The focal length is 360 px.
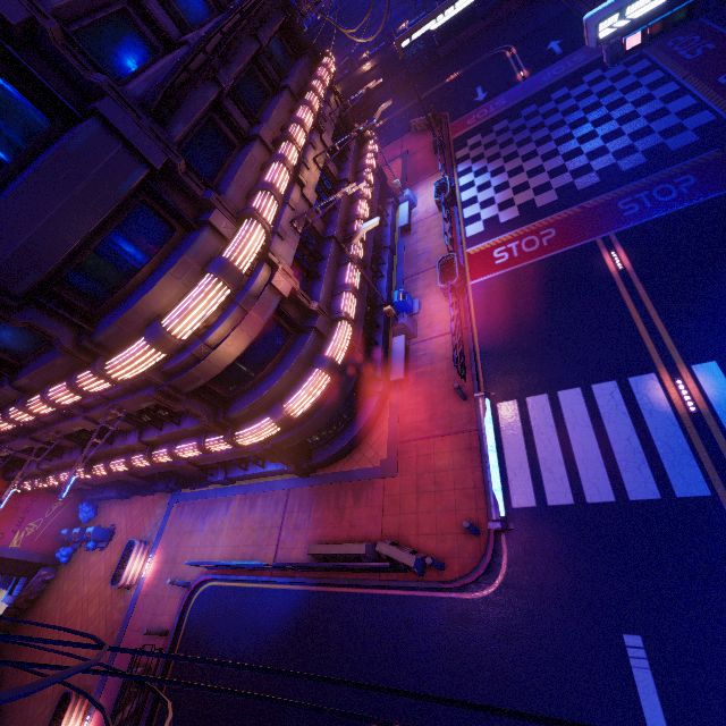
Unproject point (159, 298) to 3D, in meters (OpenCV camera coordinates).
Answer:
(-5.29, -1.66, 9.43)

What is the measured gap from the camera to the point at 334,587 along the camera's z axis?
13156 mm

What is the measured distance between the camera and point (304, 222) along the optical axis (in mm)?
14336

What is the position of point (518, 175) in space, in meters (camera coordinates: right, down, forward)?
(8.88, -10.69, 20.67)

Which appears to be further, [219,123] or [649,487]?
[219,123]

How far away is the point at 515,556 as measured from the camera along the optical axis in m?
10.7

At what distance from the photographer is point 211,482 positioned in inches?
781

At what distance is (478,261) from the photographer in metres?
18.5

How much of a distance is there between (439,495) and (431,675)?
4.92 metres

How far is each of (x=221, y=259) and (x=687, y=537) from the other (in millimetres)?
13726

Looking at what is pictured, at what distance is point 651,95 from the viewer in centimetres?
1844

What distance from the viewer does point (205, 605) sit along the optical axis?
15.8m

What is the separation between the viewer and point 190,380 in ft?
36.8

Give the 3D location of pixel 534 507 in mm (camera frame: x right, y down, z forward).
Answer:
(5274, 4439, 11141)

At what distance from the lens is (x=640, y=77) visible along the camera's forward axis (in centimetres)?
1969

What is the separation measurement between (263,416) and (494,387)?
28.7 ft

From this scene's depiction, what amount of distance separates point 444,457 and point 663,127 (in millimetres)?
18433

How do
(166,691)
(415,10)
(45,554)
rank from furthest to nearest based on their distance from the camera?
1. (415,10)
2. (45,554)
3. (166,691)

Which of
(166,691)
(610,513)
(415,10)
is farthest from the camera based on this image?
(415,10)

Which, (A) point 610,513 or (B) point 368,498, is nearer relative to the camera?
(A) point 610,513

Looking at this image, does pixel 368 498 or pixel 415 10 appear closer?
pixel 368 498

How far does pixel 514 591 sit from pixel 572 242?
14010 mm

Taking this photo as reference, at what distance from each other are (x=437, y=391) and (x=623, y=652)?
9.22 metres
